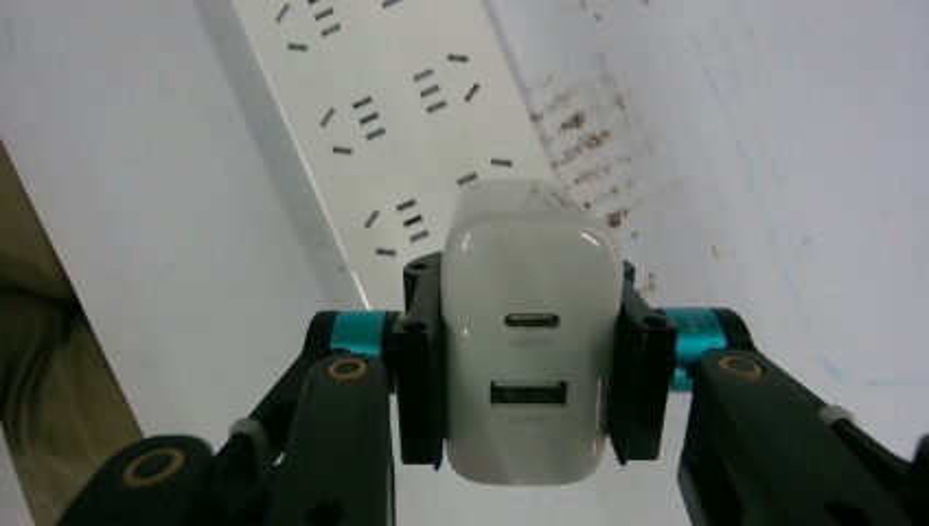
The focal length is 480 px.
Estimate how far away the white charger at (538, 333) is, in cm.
8.5
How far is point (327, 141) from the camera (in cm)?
17.9
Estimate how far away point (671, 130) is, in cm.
20.2
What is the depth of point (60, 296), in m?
0.40
